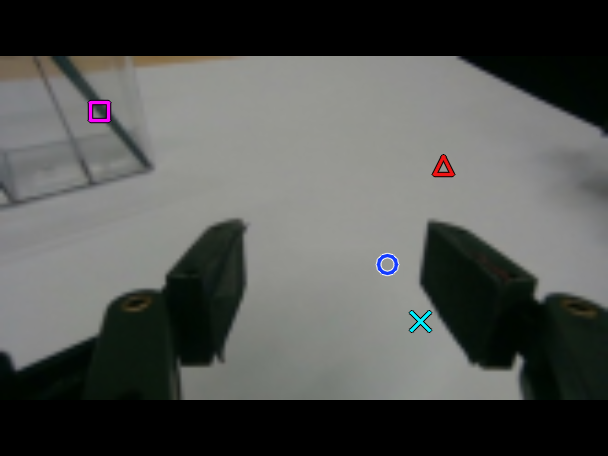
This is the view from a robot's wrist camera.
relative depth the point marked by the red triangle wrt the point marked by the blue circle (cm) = 9
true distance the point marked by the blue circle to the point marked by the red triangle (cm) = 15
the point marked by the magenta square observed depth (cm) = 18
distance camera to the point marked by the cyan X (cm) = 18
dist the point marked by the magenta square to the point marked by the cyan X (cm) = 22
